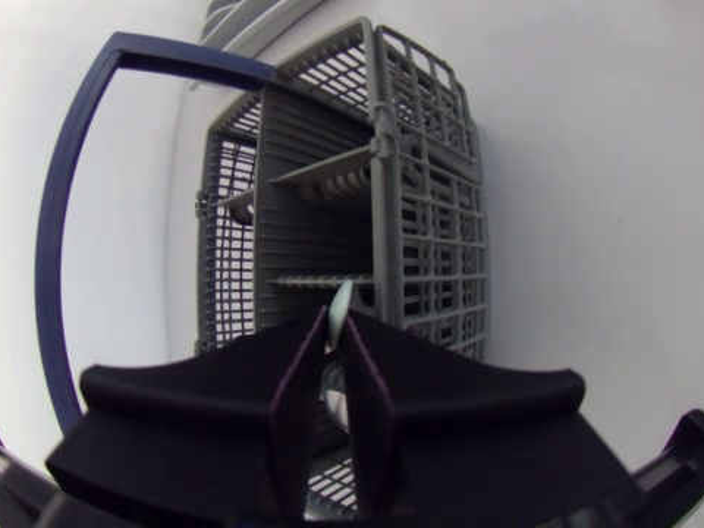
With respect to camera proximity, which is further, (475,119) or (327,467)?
(475,119)

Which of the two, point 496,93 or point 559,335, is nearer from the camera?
point 559,335

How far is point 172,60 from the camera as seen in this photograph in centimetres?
11.2

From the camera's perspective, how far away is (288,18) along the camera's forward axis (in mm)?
321

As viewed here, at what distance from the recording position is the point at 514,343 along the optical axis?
18.2 cm

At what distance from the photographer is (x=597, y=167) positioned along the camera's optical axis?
0.147 meters

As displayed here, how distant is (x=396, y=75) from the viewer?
0.119 m

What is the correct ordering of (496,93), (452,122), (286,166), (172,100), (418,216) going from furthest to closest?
1. (172,100)
2. (496,93)
3. (286,166)
4. (452,122)
5. (418,216)

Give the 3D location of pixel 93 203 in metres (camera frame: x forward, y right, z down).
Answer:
(0.496, -0.503, -0.110)

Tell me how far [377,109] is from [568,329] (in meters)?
0.157

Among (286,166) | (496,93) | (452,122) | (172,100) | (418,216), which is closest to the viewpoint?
(418,216)

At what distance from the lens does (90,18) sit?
42.5 cm

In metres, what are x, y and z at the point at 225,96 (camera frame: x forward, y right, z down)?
(0.458, -0.203, -0.269)

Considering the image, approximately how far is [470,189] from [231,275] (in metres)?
0.159

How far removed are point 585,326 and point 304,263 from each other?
0.163 meters

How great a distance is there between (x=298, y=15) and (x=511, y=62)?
0.280m

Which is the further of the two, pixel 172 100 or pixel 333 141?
pixel 172 100

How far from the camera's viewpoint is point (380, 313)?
0.339ft

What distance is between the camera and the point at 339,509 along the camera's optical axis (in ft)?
0.399

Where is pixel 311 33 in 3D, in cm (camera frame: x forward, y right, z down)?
(31.7, -4.4, -26.8)

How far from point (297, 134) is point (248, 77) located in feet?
0.137

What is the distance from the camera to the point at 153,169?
0.594m

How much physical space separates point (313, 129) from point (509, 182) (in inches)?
4.85
